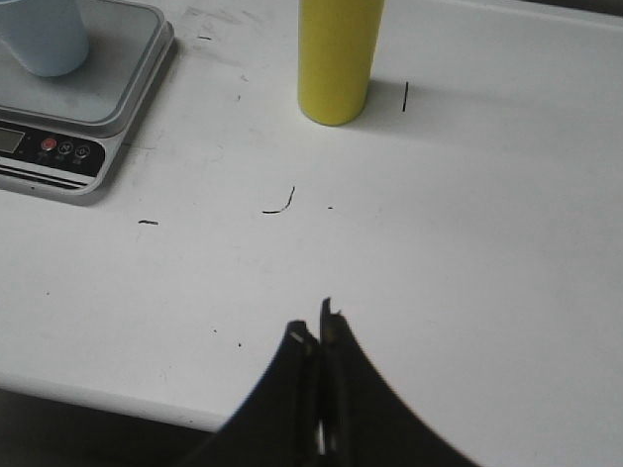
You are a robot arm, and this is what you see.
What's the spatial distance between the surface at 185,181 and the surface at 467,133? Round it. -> 26 cm
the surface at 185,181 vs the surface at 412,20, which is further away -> The surface at 412,20
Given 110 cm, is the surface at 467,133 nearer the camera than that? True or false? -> True
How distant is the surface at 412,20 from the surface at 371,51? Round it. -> 18 cm
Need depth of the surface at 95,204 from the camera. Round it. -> 40 cm
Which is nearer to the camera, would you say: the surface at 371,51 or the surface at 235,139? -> The surface at 371,51
